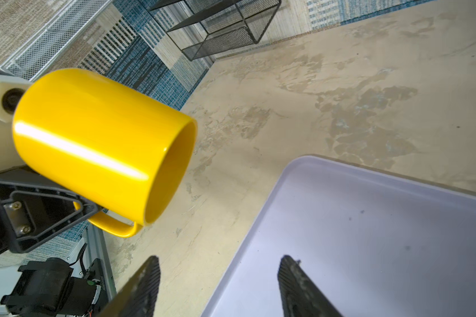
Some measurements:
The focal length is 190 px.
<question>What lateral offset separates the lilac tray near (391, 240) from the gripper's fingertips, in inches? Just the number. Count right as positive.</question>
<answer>6.8</answer>
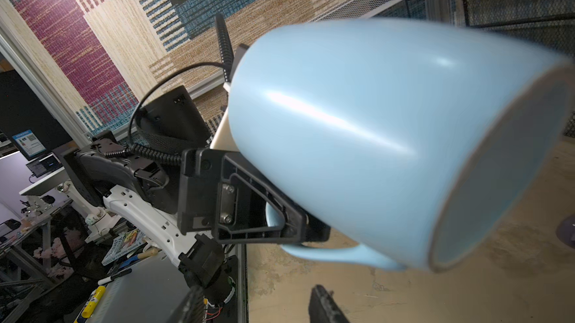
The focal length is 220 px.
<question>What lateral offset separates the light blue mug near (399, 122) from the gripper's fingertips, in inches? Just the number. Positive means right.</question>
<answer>1.4</answer>
